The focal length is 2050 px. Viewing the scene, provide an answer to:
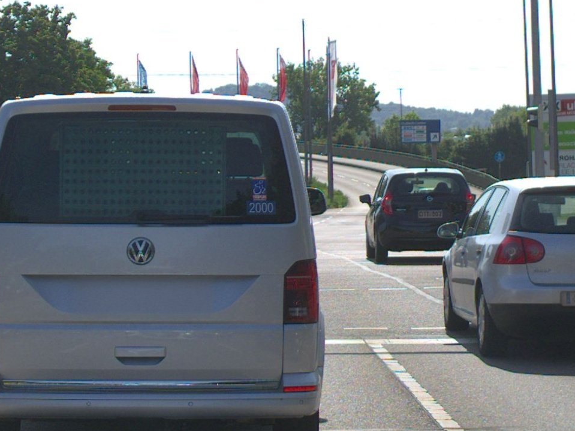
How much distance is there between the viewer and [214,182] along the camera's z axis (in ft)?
32.5

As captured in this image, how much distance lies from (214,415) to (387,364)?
21.8 feet

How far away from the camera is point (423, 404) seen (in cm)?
1371

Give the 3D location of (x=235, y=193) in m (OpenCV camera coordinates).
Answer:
(-0.25, -0.10, 9.89)

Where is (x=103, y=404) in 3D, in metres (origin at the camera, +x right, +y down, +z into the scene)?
(-0.88, 0.89, 9.78)

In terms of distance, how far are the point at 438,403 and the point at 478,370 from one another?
226 cm

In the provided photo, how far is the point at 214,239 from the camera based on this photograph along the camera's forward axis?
9.81 meters

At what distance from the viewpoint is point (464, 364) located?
16.3 meters

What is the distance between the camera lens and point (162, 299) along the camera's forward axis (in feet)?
32.4

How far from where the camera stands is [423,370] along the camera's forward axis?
15885 millimetres

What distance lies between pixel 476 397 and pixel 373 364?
233 cm

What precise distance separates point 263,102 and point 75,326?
139 centimetres

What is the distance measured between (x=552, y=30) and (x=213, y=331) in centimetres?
4057

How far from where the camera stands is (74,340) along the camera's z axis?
9735mm

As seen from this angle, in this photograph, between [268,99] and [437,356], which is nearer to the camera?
[268,99]

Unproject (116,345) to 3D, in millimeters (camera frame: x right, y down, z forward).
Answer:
(-815, 615, 9768)

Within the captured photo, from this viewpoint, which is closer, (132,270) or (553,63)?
(132,270)

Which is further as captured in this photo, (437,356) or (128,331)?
(437,356)

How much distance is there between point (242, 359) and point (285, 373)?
22 cm

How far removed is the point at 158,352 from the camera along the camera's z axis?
9.78m

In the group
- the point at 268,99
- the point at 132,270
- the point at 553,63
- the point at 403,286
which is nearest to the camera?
the point at 132,270

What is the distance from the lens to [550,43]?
49471 millimetres

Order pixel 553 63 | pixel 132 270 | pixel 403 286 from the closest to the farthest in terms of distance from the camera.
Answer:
pixel 132 270
pixel 403 286
pixel 553 63
